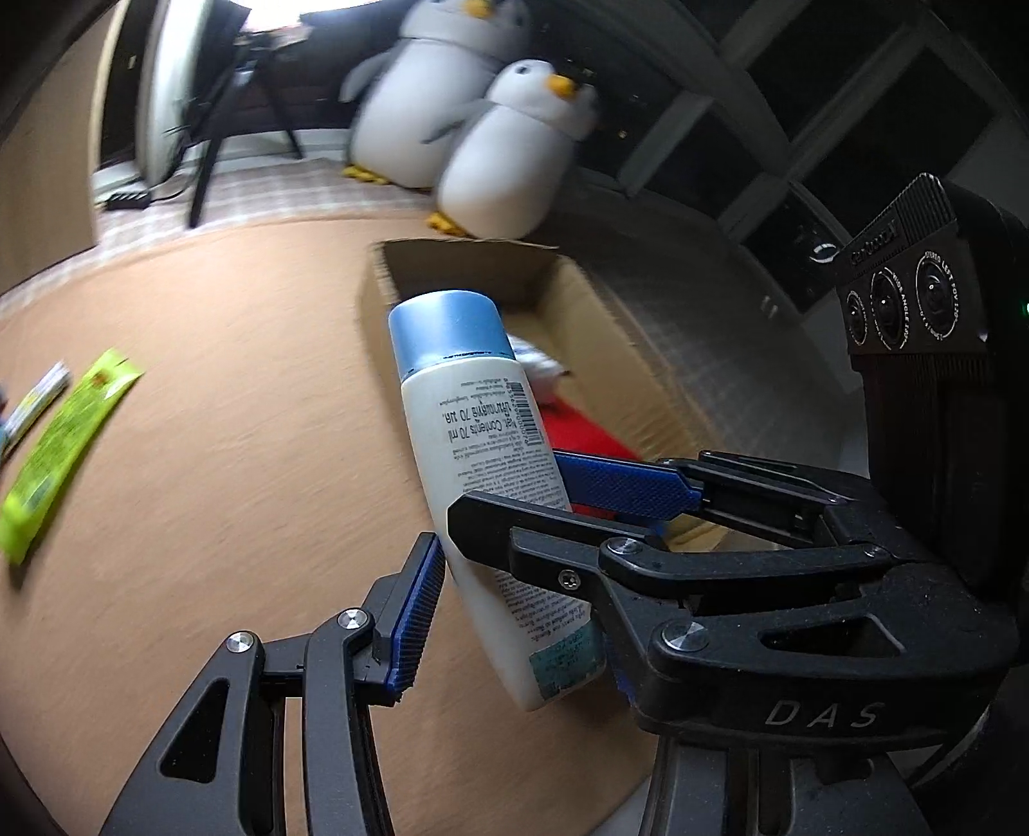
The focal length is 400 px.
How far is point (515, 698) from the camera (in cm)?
10.6
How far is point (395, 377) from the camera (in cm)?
22.4
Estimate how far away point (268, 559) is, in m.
0.17
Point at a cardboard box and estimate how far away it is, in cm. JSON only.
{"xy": [619, 384], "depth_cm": 30.5}
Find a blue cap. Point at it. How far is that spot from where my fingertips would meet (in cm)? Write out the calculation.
Where the fingertips would meet: at (516, 540), depth ~ 13.1 cm
Blue cap: at (441, 326), depth ~ 12.4 cm
Ahead = object depth - fingertip depth = 12.4 - 13.1 = -0.7 cm
Right of the fingertips ~ -2.4 cm
Down from the fingertips ~ -7.1 cm
Straight-line distance = sqrt(ahead**2 + right**2 + down**2) = sqrt((-0.7)**2 + (-2.4)**2 + (-7.1)**2) = 7.5 cm
